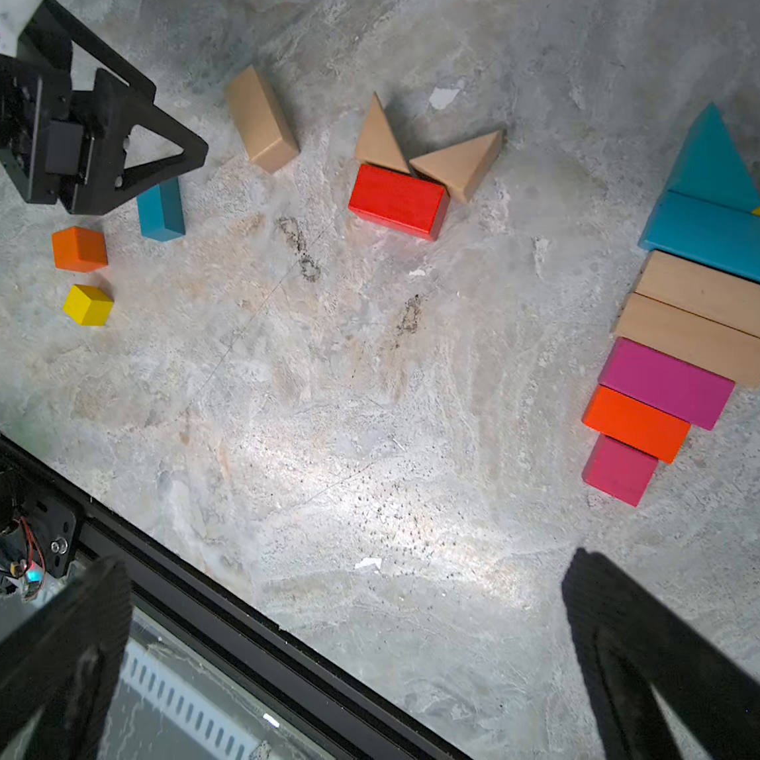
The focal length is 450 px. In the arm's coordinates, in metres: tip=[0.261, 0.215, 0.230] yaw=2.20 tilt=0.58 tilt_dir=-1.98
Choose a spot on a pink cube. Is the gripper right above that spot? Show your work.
Pink cube: at (620, 468)
Going straight down, the gripper lands at: (447, 446)
Gap right in the picture ≈ 0.102 m
Gap up in the picture ≈ -0.005 m
Picture right, in the arm's axes = (cos(yaw), sin(yaw)) = (cos(2.20), sin(2.20)) = (-0.589, 0.808)
Picture up, in the arm's axes = (-sin(yaw), cos(yaw)) = (-0.808, -0.589)
Move = gap right × picture right + gap up × picture up = 0.102 × (-0.589, 0.808) + (-0.005) × (-0.808, -0.589) = (-0.056, 0.085) m
Target = tip + move = (0.261, 0.215) + (-0.056, 0.085) = (0.205, 0.300) m
Length of the move = √((-0.056)² + 0.085²) = 0.102 m
Lined up (within 0.02 m)? 0.102 ≥ 0.02, so no
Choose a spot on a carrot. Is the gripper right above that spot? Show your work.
Carrot: at (706, 310)
Going straight down, the gripper lands at: (447, 446)
Gap right in the picture ≈ 0.144 m
Gap up in the picture ≈ 0.081 m
Picture right, in the arm's axes = (cos(yaw), sin(yaw)) = (cos(2.20), sin(2.20)) = (-0.589, 0.808)
Picture up, in the arm's axes = (-sin(yaw), cos(yaw)) = (-0.808, -0.589)
Move = gap right × picture right + gap up × picture up = 0.144 × (-0.589, 0.808) + 0.081 × (-0.808, -0.589) = (-0.150, 0.069) m
Target = tip + move = (0.261, 0.215) + (-0.150, 0.069) = (0.111, 0.284) m
Length of the move = √((-0.150)² + 0.069²) = 0.165 m
Lined up (within 0.02 m)? 0.165 ≥ 0.02, so no
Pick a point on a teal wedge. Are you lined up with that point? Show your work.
Teal wedge: at (712, 159)
Going straight down, the gripper lands at: (447, 446)
Gap right in the picture ≈ 0.142 m
Gap up in the picture ≈ 0.155 m
Picture right, in the arm's axes = (cos(yaw), sin(yaw)) = (cos(2.20), sin(2.20)) = (-0.589, 0.808)
Picture up, in the arm's axes = (-sin(yaw), cos(yaw)) = (-0.808, -0.589)
Move = gap right × picture right + gap up × picture up = 0.142 × (-0.589, 0.808) + 0.155 × (-0.808, -0.589) = (-0.209, 0.023) m
Target = tip + move = (0.261, 0.215) + (-0.209, 0.023) = (0.052, 0.238) m
Length of the move = √((-0.209)² + 0.023²) = 0.210 m
Lined up (within 0.02 m)? 0.210 ≥ 0.02, so no
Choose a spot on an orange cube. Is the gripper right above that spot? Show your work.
Orange cube: at (79, 247)
Going straight down, the gripper lands at: (447, 446)
Gap right in the picture ≈ -0.306 m
Gap up in the picture ≈ 0.146 m
Picture right, in the arm's axes = (cos(yaw), sin(yaw)) = (cos(2.20), sin(2.20)) = (-0.589, 0.808)
Picture up, in the arm's axes = (-sin(yaw), cos(yaw)) = (-0.808, -0.589)
Move = gap right × picture right + gap up × picture up = -0.306 × (-0.589, 0.808) + 0.146 × (-0.808, -0.589) = (0.062, -0.333) m
Target = tip + move = (0.261, 0.215) + (0.062, -0.333) = (0.323, -0.118) m
Length of the move = √(0.062² + (-0.333)²) = 0.339 m
Lined up (within 0.02 m)? 0.339 ≥ 0.02, so no
